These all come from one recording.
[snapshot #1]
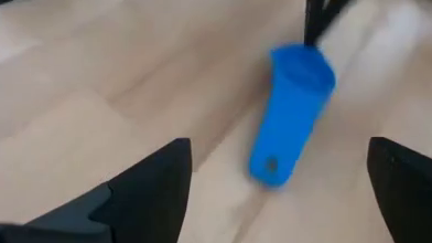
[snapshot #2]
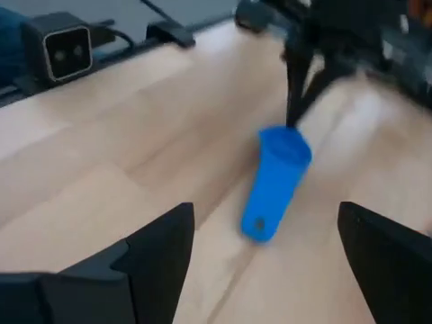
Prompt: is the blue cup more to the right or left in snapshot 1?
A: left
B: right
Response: B

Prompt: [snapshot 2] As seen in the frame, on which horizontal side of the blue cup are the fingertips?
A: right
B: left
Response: B

